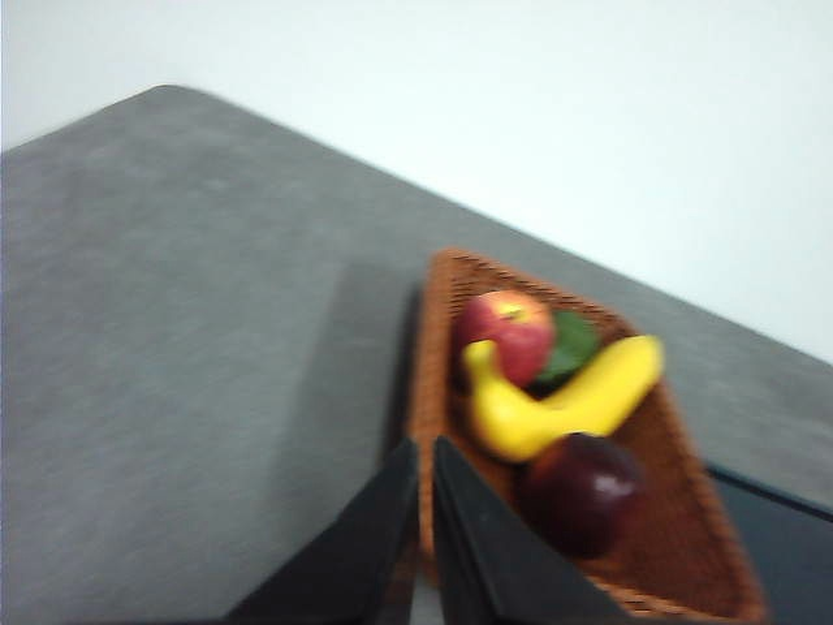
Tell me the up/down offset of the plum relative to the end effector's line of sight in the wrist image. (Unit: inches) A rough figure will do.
5 in down
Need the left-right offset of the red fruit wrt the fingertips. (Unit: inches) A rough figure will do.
2 in right
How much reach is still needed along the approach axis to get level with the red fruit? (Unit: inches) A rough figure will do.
approximately 10 in
